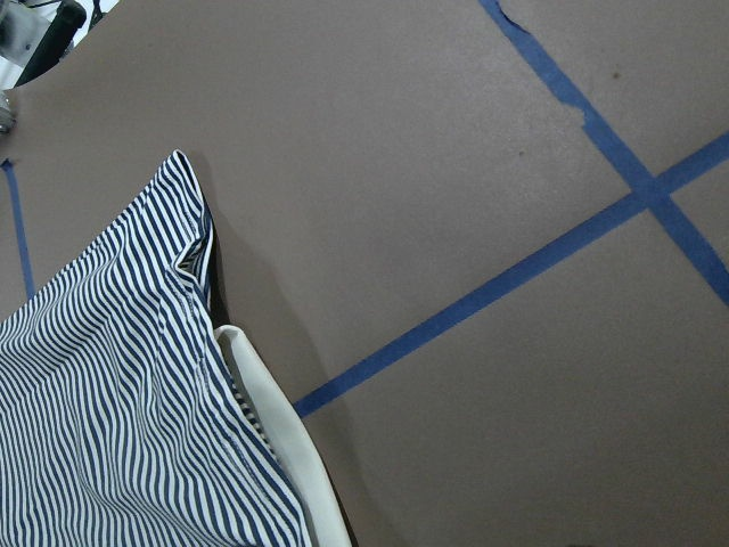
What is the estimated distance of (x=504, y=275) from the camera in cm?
25.2

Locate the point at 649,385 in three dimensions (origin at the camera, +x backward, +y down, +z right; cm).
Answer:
(-21.4, 4.6, 11.6)

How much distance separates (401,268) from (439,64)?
0.388ft

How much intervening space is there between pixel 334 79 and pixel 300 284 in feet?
0.430

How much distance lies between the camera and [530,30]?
0.274 meters

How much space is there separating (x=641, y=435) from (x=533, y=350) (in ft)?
0.176

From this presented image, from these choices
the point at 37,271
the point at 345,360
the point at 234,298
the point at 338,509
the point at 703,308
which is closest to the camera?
the point at 703,308

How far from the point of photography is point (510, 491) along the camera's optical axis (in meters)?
0.230

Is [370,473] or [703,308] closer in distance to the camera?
[703,308]

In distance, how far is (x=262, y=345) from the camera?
1.019 feet

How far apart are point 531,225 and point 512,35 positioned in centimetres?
10.6

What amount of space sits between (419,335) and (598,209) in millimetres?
102

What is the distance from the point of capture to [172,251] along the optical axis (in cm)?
34.9

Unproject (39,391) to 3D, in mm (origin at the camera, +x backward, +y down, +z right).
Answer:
(-394, 90, -245)

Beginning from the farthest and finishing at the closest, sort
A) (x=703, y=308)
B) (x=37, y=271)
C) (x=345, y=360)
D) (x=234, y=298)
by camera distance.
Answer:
(x=37, y=271), (x=234, y=298), (x=345, y=360), (x=703, y=308)

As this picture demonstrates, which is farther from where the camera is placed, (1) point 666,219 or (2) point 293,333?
(2) point 293,333

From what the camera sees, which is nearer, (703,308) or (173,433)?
(703,308)

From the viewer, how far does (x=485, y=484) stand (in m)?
0.235

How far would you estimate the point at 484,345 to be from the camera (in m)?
0.249

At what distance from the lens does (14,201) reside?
1.547ft

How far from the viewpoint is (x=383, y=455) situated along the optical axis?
26.0cm

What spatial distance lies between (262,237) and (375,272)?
0.085 m

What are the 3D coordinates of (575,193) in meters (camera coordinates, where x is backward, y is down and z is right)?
(-0.245, -0.037, 0.098)
